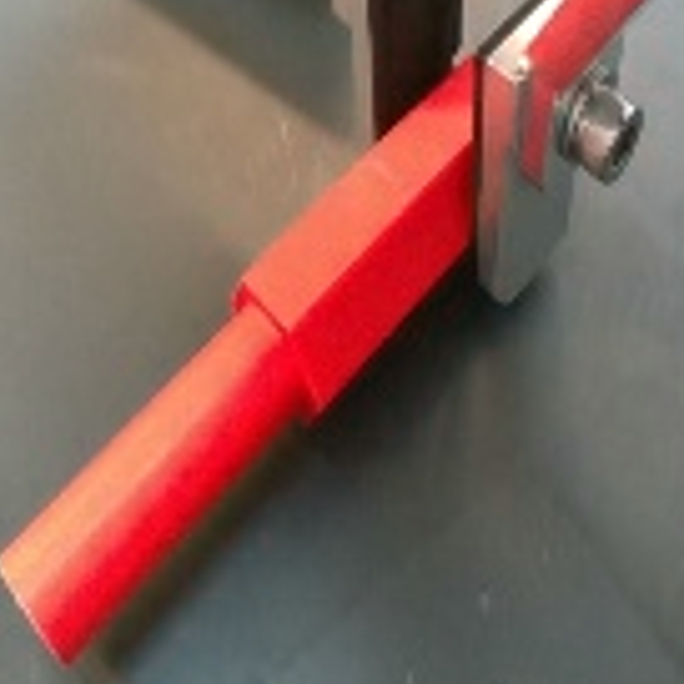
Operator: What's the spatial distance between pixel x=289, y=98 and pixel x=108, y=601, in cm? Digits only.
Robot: 9.3
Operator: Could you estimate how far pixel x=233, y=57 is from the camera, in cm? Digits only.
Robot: 18.4
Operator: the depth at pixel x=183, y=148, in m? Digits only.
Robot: 0.172
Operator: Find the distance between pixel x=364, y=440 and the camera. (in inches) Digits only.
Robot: 5.4
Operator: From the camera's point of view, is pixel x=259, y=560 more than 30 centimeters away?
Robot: nope
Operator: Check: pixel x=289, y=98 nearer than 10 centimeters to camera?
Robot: nope
